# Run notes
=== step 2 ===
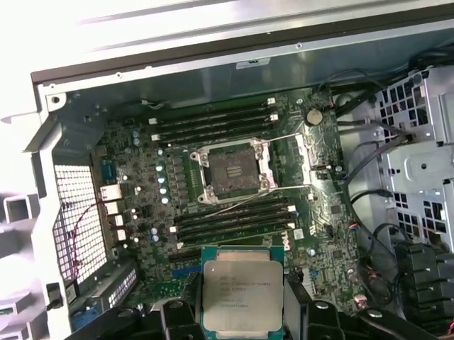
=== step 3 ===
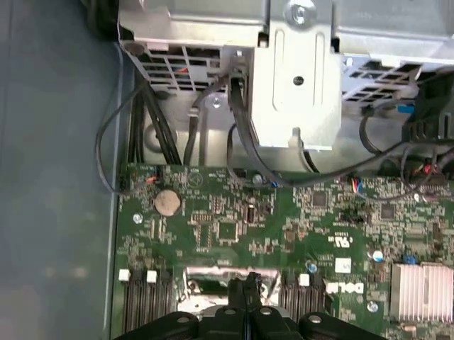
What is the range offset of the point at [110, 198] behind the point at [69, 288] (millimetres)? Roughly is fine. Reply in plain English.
The point at [110, 198] is 56 mm farther back.
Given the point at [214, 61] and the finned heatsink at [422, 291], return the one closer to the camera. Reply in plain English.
The closer one is the point at [214, 61].
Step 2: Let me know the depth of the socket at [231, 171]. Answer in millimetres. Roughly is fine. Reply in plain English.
Maybe 360 mm.
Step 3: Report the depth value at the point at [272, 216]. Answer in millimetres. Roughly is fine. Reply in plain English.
Close to 230 mm.
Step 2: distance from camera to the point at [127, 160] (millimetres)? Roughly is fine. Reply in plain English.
It's about 359 mm away.
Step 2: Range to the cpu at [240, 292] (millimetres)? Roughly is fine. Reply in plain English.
Close to 150 mm.
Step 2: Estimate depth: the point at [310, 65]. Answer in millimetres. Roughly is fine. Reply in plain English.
I'd say 280 mm.
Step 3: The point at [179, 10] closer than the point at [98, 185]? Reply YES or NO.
YES.
